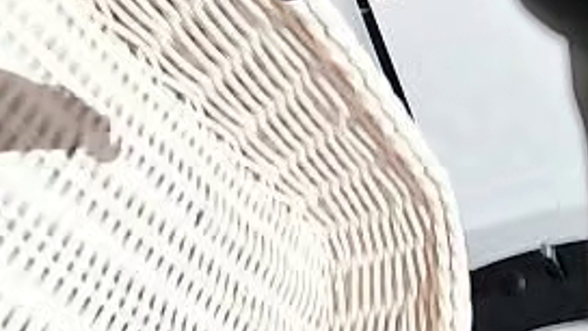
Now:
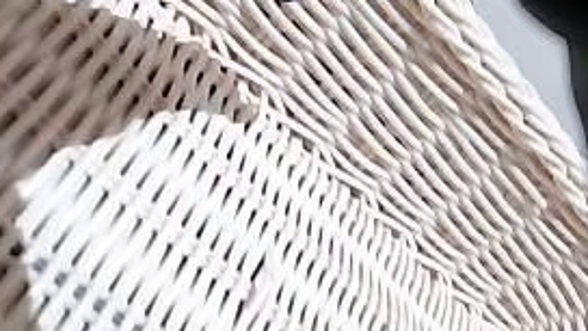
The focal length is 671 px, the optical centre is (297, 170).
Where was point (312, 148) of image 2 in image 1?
[141, 54]
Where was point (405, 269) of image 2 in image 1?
[229, 169]
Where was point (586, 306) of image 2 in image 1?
[390, 207]
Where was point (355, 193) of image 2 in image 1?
[184, 99]
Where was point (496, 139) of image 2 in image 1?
[305, 52]
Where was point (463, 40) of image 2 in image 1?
out of view
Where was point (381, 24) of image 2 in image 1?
out of view
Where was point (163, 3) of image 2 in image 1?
out of view
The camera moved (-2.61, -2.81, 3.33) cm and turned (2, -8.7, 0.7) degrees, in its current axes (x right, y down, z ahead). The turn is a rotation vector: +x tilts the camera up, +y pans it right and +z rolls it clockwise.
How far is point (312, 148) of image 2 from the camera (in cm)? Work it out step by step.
Match in image 1: (141, 54)
Lens distortion: small
Without the rotation = (141, 54) rotated by (-2, 8.7, -0.7) degrees = (245, 82)
Parallax in x = 245 − 312 = -67 px
Pixels from centre = 245 − 297 = -52 px
Depth = (focal length × move right − pixels from centre × move ahead) / parallax = (671 × (-2.61) − (-52) × 3.33) / (-67) = (-1751.31 − (-173.16)) / (-67) = -1578.15 / (-67) = 23.6 cm
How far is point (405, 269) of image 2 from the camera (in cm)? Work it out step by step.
Match in image 1: (229, 169)
Lens distortion: small
Without the rotation = (229, 169) rotated by (-2, 8.7, -0.7) degrees = (331, 193)
Parallax in y = 193 − 269 = -76 px
Pixels from centre = 193 − 170 = 23 px
Depth = (focal length × move down − pixels from centre × move ahead) / parallax = (671 × (-2.81) − 23 × 3.33) / (-76) = (-1885.51 − 76.59) / (-76) = -1962.1 / (-76) = 25.8 cm
